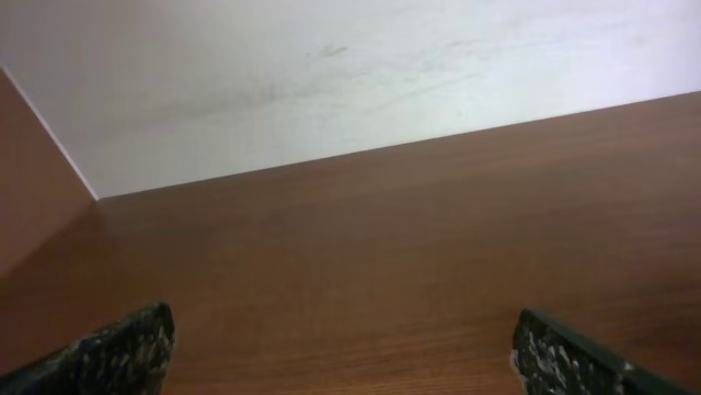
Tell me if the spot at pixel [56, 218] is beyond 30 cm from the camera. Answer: Yes
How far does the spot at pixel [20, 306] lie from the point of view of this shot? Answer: 42.7 cm
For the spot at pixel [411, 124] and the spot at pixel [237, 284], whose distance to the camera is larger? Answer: The spot at pixel [411, 124]
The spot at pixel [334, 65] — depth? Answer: 55.3 cm
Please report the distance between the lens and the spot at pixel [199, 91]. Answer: 57.7 cm
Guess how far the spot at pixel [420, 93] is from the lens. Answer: 57.2 cm
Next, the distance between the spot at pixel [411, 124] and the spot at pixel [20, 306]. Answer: 58.9 cm
